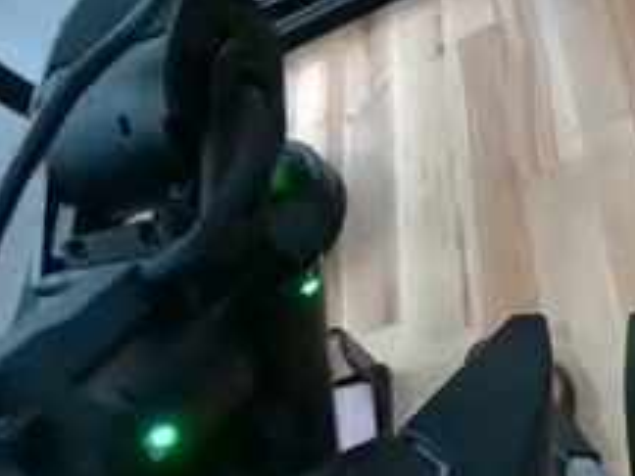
Q: What's the range from the camera to the spot at (512,48)?
A: 679 mm
Q: Give an estimate of the distance between the spot at (598,66) and the spot at (48,406).
A: 450 mm
Q: Estimate the distance between the camera and the spot at (348,404).
A: 548 mm
Q: Estimate how far from the lens the spot at (374,145) is.
A: 704 mm
Q: Which is the far one, the spot at (48,406) or the spot at (598,66)?
A: The spot at (598,66)
Q: Distance, the spot at (374,145) to the spot at (583,180)?
A: 186 mm
Q: Estimate depth: the spot at (633,218).
A: 527 mm
Q: From this vantage point, how far off is the spot at (583,180)?
A: 565 mm
